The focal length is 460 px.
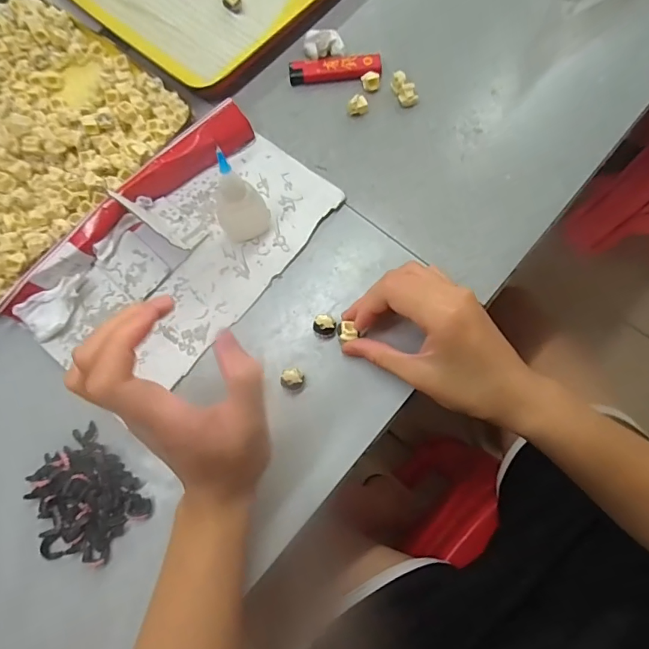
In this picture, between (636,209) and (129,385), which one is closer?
(129,385)

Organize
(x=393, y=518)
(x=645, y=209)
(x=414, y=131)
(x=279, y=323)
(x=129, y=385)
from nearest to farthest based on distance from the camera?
(x=129, y=385), (x=279, y=323), (x=414, y=131), (x=393, y=518), (x=645, y=209)

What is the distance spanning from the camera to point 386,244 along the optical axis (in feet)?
1.17

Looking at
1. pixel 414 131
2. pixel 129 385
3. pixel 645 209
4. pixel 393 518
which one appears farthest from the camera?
pixel 645 209

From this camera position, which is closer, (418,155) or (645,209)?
(418,155)

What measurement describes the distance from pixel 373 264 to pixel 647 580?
313 millimetres

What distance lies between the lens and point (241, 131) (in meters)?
0.37

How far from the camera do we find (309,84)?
39.3 cm

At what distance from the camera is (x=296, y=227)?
1.177 ft

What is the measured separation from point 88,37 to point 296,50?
18.6 centimetres

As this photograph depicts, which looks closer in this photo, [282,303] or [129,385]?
[129,385]

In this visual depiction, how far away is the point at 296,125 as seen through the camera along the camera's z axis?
0.39 meters

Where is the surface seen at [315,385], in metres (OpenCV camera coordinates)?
(-0.006, 0.044, 0.329)

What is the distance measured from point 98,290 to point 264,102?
20.9 centimetres

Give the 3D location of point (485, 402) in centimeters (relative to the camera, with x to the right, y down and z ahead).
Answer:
(10.1, 4.9, 28.6)

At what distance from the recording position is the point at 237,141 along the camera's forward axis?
1.232 feet

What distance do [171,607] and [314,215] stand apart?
280 mm

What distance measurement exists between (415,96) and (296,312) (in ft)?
0.69

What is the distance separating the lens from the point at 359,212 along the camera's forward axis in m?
0.36

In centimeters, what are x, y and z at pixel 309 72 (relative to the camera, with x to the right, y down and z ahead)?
(-1.2, -21.3, 38.6)

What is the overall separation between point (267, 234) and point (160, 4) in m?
0.25

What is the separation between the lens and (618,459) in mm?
294

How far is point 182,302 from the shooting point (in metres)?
0.35
